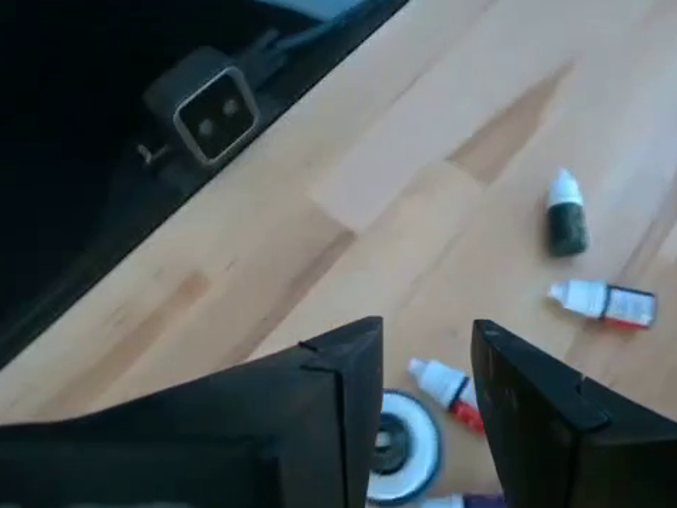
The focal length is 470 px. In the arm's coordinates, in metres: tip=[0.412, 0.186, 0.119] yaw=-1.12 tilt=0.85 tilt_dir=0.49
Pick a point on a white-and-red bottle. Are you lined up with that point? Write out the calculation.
White-and-red bottle: at (445, 391)
Spot straight below the gripper: (425, 415)
Offset right in the image ≈ 0.009 m
Offset up in the image ≈ 0.010 m
Image right, in the arm's axes = (cos(yaw), sin(yaw)) = (cos(-1.12), sin(-1.12)) = (0.436, -0.900)
Image up, in the arm's axes = (-sin(yaw), cos(yaw)) = (0.900, 0.436)
Move = offset right × image right + offset up × image up = 0.009 × (0.436, -0.900) + 0.010 × (0.900, 0.436) = (0.013, -0.004) m
Target = tip + move = (0.412, 0.186) + (0.013, -0.004) = (0.425, 0.182) m
Distance to move = √(0.013² + (-0.004)²) = 0.014 m
Lined up (within 0.02 m)? 0.014 < 0.02, so yes
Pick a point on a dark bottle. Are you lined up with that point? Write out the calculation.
Dark bottle: at (567, 216)
Spot straight below the gripper: (425, 415)
Offset right in the image ≈ 0.077 m
Offset up in the image ≈ 0.098 m
Image right, in the arm's axes = (cos(yaw), sin(yaw)) = (cos(-1.12), sin(-1.12)) = (0.436, -0.900)
Image up, in the arm's axes = (-sin(yaw), cos(yaw)) = (0.900, 0.436)
Move = offset right × image right + offset up × image up = 0.077 × (0.436, -0.900) + 0.098 × (0.900, 0.436) = (0.122, -0.027) m
Target = tip + move = (0.412, 0.186) + (0.122, -0.027) = (0.534, 0.159) m
Distance to move = √(0.122² + (-0.027)²) = 0.125 m
Lined up (within 0.02 m)? 0.125 ≥ 0.02, so no
